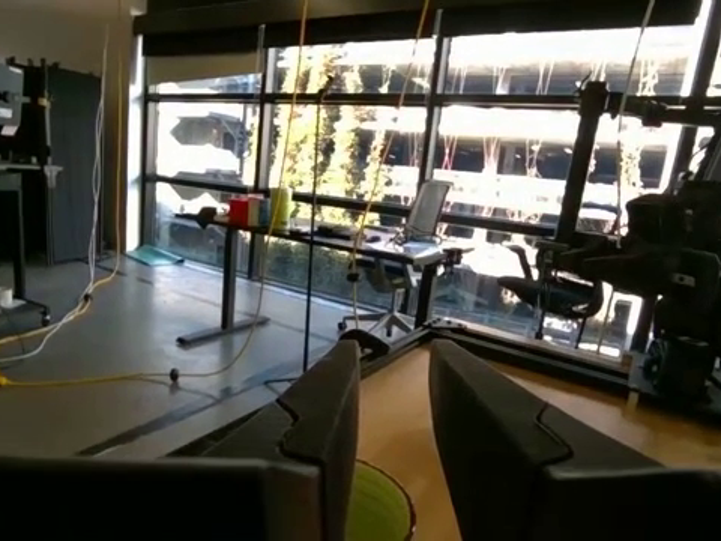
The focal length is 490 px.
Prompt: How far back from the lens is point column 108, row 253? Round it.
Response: 4.8 metres

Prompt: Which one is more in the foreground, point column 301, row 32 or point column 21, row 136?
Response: point column 21, row 136

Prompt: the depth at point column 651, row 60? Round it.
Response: 2.9 metres

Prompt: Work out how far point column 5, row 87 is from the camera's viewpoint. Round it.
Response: 2.6 metres

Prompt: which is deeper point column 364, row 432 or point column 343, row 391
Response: point column 364, row 432

